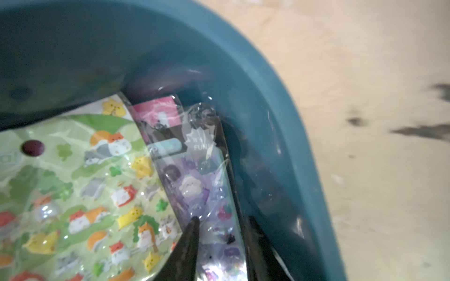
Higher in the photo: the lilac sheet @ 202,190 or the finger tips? The lilac sheet @ 202,190
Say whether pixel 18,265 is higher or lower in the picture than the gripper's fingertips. Lower
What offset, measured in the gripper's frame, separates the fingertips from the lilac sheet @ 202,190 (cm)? Left 1.3 cm / up 2.0 cm / forward 0.9 cm
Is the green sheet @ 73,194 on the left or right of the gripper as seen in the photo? Left
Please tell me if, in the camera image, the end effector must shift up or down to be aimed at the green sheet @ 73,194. Up
